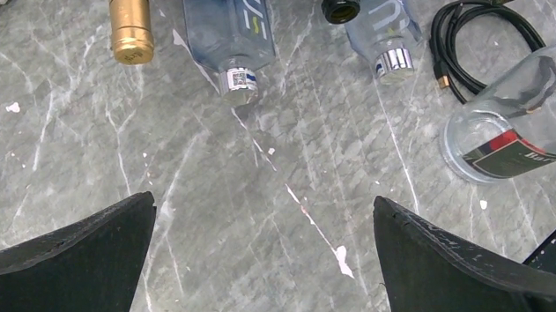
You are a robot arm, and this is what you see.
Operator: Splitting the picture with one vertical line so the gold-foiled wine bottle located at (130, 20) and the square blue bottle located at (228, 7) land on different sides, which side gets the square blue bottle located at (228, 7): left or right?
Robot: Right
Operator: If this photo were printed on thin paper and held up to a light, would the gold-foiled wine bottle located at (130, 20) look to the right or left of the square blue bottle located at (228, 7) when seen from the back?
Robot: Right
